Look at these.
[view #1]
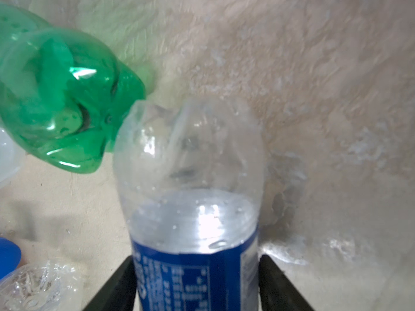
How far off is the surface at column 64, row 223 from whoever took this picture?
0.161 meters
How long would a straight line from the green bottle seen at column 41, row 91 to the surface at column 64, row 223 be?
0.131 meters
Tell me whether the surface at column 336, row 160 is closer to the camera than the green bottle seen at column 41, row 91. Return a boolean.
false
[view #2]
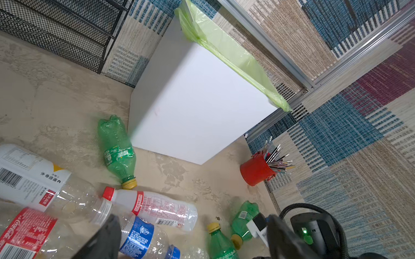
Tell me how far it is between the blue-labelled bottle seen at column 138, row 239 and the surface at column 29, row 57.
0.477 meters
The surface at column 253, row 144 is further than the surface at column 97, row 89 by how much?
0.525 meters
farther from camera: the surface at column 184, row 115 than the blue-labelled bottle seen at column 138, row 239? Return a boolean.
true
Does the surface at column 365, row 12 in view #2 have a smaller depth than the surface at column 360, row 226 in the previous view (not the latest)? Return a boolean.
false
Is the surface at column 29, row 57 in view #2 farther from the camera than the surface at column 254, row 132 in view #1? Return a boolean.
true
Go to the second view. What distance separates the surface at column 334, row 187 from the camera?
0.721 meters
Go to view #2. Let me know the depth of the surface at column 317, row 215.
0.375 meters
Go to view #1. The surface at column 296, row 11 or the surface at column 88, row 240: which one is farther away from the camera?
the surface at column 88, row 240
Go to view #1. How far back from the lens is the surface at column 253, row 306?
0.081 meters
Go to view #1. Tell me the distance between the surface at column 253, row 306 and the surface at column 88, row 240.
0.137 meters
